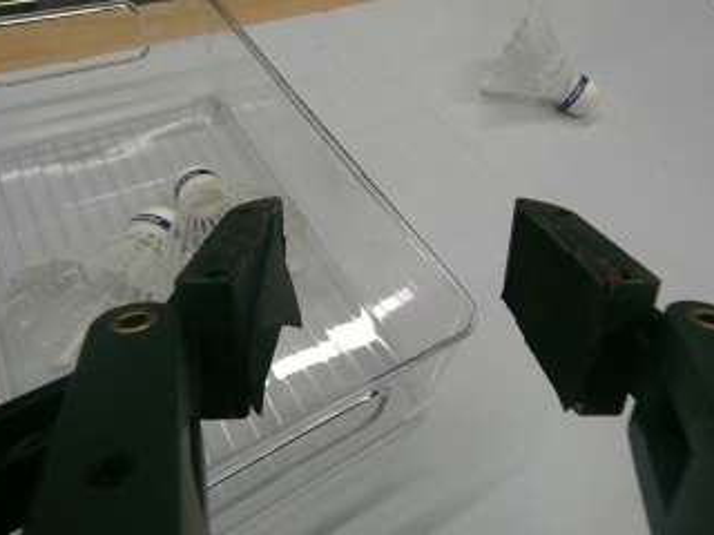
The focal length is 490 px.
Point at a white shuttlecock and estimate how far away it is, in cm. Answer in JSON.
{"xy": [532, 74], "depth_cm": 33.7}
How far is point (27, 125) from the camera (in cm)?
29.3
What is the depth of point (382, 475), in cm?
19.5
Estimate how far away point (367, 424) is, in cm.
19.7
